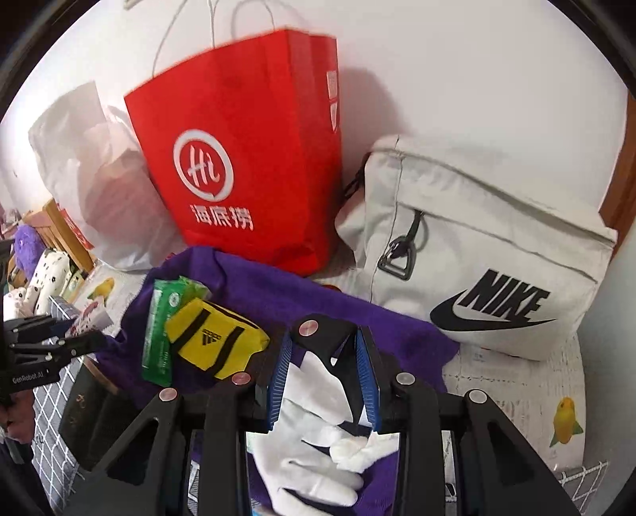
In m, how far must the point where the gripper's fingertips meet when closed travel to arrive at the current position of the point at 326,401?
0.073

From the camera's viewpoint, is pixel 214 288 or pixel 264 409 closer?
pixel 264 409

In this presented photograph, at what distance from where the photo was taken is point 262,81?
140mm

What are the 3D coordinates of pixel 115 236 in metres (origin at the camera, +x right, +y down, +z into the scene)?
(-0.307, -0.049, 0.262)

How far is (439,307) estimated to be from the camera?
0.205 meters

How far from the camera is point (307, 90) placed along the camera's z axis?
15.9 cm

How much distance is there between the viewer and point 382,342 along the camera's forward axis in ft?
0.739

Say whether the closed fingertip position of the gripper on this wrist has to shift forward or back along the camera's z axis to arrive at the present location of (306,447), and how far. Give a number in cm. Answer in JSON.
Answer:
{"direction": "forward", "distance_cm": 2.0}

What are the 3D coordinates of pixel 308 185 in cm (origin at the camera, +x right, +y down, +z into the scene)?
(-1.3, -7.6, 21.0)

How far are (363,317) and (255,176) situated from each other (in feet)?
0.558

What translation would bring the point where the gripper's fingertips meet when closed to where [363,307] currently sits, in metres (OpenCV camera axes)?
(0.039, 0.000, 0.109)

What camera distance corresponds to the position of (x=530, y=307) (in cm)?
16.8

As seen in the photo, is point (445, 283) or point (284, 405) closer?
point (284, 405)

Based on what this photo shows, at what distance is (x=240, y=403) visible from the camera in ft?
0.226

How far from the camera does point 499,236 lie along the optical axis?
167 millimetres

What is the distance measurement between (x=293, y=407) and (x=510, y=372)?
239 mm

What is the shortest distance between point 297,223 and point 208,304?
0.132 m

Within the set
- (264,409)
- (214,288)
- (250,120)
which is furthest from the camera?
(214,288)

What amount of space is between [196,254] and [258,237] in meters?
0.110

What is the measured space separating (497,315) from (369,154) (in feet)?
0.651

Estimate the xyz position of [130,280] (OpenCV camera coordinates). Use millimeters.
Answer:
(-334, 17, 327)

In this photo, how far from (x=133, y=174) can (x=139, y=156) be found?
7.0 centimetres

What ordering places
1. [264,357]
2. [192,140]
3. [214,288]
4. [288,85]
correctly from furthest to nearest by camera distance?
[214,288], [192,140], [288,85], [264,357]

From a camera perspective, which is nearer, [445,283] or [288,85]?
[288,85]

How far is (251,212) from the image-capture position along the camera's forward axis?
242 mm

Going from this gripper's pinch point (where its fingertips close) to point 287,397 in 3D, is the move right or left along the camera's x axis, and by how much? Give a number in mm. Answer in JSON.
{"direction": "left", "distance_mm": 28}

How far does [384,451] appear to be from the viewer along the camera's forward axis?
0.141 metres
